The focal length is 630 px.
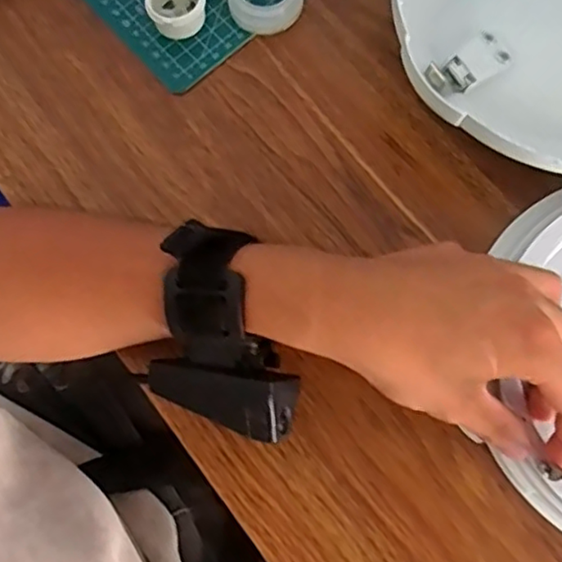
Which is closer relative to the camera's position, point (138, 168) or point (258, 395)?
point (258, 395)

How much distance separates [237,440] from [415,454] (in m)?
0.091

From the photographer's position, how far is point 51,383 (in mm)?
484

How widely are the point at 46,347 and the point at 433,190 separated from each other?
22.5 centimetres

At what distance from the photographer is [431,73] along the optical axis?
32.5 cm

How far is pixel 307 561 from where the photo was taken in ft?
1.076

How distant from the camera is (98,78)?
1.206 feet

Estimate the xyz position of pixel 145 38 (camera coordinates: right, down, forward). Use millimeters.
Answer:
(-82, -146, 370)

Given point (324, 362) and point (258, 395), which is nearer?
point (258, 395)

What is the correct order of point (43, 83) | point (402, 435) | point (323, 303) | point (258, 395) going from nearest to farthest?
1. point (323, 303)
2. point (258, 395)
3. point (402, 435)
4. point (43, 83)

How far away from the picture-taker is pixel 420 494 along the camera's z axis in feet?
1.095

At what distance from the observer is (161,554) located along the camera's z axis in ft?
1.382

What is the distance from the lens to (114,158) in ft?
1.193

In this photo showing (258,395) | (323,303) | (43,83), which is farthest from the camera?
(43,83)

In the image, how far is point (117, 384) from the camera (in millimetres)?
487

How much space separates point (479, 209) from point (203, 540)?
29.7 cm

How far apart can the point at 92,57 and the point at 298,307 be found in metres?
0.216

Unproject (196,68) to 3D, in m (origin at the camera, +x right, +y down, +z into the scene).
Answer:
(-0.050, -0.128, 0.370)

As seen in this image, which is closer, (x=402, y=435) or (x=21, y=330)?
(x=21, y=330)

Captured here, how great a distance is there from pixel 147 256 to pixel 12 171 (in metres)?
0.139

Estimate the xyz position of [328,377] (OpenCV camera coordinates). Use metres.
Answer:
(0.025, 0.051, 0.343)

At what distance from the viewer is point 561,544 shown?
1.090 feet

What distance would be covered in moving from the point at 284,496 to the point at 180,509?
15.3 cm
